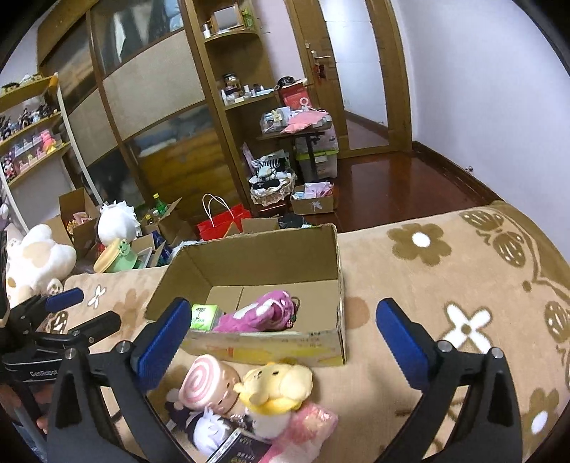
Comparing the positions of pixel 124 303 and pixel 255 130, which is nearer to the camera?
pixel 124 303

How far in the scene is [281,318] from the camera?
27.4 centimetres

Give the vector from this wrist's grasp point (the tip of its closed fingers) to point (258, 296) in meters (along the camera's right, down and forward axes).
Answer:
(-0.044, 0.061, 0.218)

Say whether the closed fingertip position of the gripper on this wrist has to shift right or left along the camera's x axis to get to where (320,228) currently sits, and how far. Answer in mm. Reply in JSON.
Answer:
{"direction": "right", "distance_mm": 43}

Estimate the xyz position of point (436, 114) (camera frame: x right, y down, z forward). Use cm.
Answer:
(121.5, -97.9, 124.1)

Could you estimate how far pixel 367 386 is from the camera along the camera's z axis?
198 millimetres

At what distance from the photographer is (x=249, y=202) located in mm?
1321

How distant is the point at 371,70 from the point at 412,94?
17.00 inches

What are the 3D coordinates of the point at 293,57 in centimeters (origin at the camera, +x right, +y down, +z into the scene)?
(6.6, -135.8, 126.4)

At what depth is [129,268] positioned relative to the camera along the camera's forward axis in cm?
73.5

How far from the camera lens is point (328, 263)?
0.308 metres

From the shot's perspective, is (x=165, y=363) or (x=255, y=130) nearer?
(x=165, y=363)

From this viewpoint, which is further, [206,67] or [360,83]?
[360,83]

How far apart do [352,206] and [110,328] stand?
4.318ft

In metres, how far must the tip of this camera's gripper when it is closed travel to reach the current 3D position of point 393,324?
0.065

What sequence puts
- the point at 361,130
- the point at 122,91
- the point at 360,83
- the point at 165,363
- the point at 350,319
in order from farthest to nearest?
the point at 361,130 > the point at 360,83 > the point at 122,91 > the point at 350,319 > the point at 165,363

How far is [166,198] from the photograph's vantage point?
1.403 m

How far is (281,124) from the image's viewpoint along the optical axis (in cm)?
109.5

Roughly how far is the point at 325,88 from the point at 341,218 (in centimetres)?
108.4

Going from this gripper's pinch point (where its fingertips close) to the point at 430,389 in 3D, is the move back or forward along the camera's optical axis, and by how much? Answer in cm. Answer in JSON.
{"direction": "back", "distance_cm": 8.5}

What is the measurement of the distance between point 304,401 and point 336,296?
158 mm

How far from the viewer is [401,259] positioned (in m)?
0.323

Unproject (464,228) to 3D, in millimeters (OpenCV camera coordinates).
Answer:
(349, -15, 321)

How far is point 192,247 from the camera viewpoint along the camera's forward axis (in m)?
0.326

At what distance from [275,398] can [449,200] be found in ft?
4.941

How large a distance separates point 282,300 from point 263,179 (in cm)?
103.7

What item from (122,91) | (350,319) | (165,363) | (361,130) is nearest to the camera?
(165,363)
